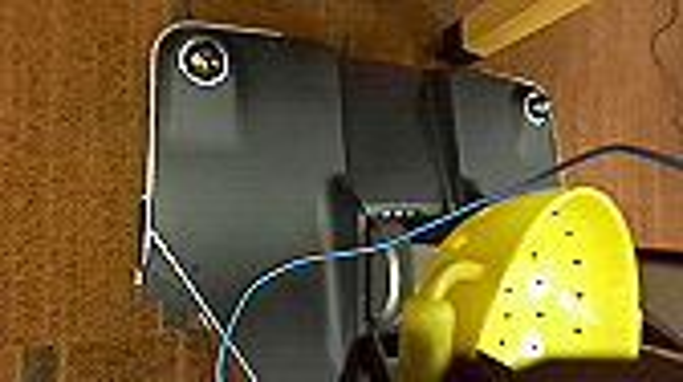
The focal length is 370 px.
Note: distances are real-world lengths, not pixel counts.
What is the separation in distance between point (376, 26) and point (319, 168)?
1.757 ft

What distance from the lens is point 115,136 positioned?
0.631 meters

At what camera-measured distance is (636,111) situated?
1.211m

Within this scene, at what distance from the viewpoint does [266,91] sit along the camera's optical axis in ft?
1.488

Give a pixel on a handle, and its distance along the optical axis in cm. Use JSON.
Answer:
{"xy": [388, 278], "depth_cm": 38.8}

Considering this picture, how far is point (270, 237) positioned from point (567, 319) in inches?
12.48

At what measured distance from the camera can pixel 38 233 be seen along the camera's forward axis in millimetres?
585

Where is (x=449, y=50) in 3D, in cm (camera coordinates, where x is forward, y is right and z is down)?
(90.4, 26.4, -34.5)

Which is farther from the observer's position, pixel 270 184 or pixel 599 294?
pixel 270 184

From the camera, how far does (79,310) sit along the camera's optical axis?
0.601 metres

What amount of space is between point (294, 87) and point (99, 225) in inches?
16.59

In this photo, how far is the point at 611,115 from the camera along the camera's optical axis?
45.55 inches

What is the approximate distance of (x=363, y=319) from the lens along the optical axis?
411 mm

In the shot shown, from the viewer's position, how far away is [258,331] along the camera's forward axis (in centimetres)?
40.8

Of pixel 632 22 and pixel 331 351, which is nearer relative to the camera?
pixel 331 351

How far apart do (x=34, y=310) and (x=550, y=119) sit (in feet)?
2.982

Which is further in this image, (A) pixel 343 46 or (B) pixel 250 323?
(A) pixel 343 46

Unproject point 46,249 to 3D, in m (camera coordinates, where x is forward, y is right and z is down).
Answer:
(0.589, -0.471, 0.094)
